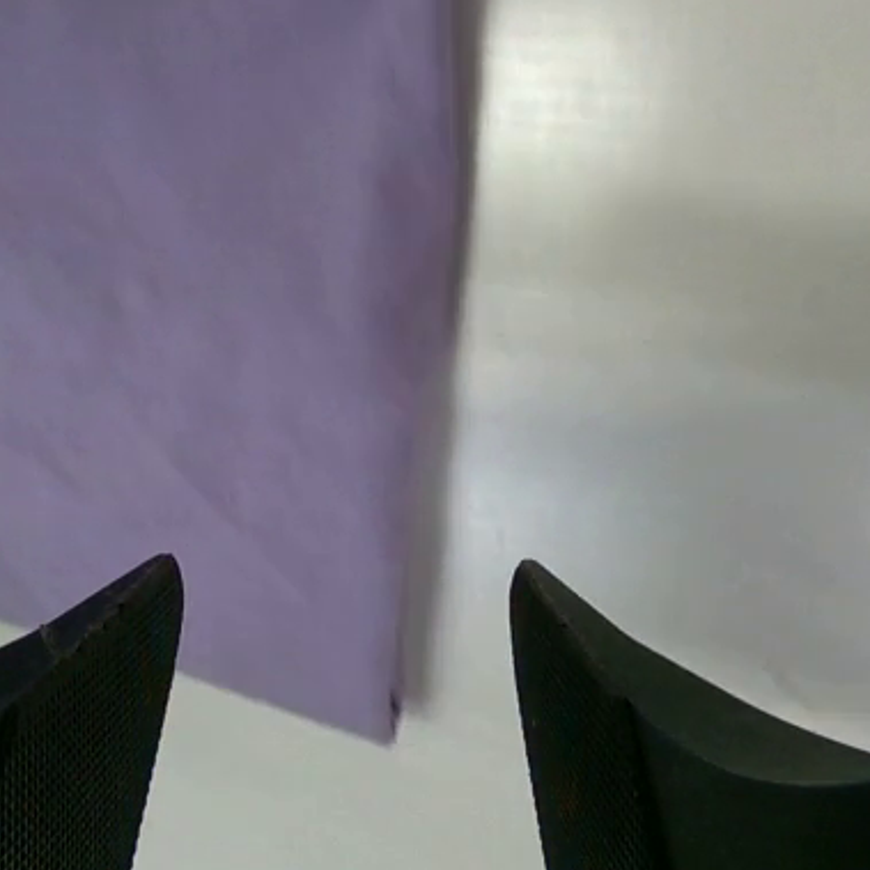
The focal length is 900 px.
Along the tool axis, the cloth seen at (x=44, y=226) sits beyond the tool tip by 4.3in.
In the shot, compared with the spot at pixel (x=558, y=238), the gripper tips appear lower.
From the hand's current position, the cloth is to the left.
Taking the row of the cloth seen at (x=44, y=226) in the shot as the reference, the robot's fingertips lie below it.
